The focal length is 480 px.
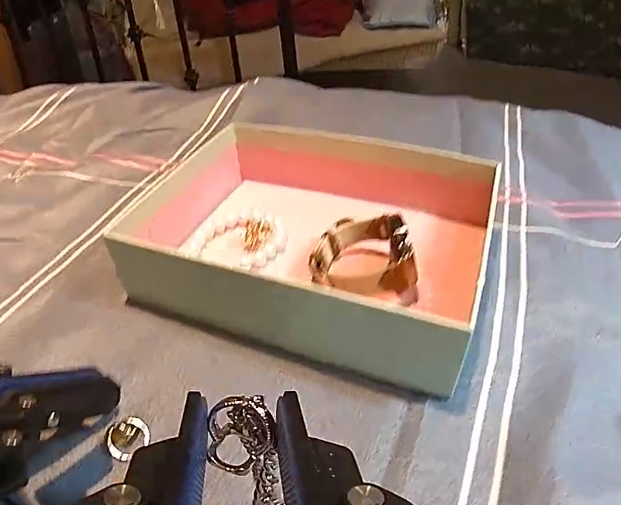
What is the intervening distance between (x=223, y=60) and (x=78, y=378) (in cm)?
144.3

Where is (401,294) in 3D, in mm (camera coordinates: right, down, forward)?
(52, 23, 268)

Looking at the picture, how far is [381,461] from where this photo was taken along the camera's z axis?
19.0 centimetres

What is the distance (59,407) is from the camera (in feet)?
0.518

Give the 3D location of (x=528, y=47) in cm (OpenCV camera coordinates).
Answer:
(116.9, -106.6, 215.2)

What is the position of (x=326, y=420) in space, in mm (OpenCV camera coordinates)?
(9, 76, 208)

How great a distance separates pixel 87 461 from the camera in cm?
18.4

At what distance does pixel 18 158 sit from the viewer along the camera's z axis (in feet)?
1.628

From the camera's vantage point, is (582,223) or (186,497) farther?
(582,223)

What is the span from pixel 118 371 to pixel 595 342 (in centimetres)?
26.2

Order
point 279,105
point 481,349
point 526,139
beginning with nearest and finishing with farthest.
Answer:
1. point 481,349
2. point 526,139
3. point 279,105

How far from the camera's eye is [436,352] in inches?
7.85

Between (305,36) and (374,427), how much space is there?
1424 millimetres

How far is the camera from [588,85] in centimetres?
202.4

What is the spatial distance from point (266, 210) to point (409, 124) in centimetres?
19.3

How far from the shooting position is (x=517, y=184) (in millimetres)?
358

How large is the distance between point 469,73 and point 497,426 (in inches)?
87.52

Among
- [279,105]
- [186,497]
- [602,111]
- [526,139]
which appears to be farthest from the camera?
[602,111]

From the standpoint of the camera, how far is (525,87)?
1.973m

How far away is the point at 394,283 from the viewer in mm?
256

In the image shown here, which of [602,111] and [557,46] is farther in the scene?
[557,46]

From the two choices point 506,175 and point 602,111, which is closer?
point 506,175

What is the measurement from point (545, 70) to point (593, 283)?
2395mm
